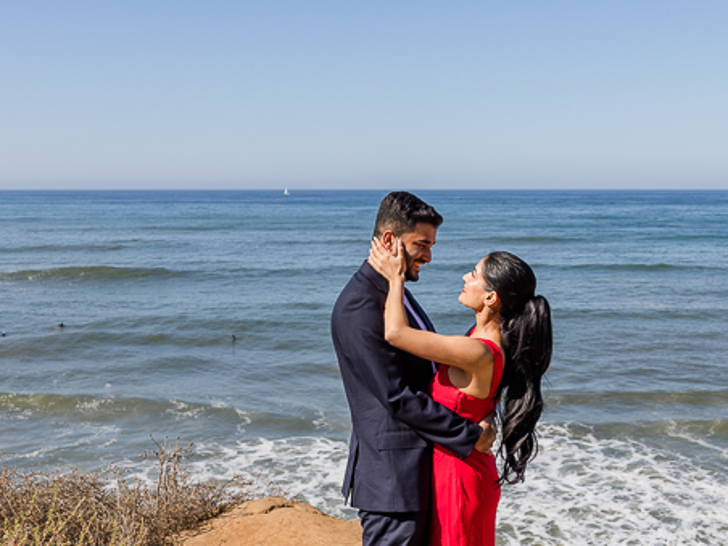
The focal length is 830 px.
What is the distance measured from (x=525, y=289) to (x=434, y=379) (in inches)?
20.8

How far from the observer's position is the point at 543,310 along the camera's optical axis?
136 inches

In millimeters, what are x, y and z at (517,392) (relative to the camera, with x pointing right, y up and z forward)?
(659, -511, 3474)

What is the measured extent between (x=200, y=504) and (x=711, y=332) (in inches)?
559

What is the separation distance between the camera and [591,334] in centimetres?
1796

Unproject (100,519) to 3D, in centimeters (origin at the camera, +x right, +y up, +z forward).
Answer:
(-184, -175, 599)

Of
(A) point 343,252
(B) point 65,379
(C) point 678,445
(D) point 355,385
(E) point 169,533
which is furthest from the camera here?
(A) point 343,252

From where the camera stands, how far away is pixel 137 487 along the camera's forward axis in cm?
709

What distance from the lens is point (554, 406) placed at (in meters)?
12.4

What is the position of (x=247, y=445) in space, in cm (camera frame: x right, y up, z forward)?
(-150, -228, 1101)

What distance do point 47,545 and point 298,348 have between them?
12.7 metres

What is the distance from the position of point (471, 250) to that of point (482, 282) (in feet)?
120

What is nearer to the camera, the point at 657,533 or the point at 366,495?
the point at 366,495

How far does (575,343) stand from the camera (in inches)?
669

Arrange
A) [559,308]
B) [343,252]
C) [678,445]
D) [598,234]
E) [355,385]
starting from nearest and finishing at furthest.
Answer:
[355,385] < [678,445] < [559,308] < [343,252] < [598,234]

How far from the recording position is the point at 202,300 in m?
23.1

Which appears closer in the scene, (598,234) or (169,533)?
(169,533)

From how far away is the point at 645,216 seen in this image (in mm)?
66475

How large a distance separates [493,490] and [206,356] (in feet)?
43.9

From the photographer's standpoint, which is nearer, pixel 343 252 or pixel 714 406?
pixel 714 406

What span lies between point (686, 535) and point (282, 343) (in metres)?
10.7

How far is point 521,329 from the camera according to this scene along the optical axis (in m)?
3.38

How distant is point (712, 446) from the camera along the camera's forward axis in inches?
415
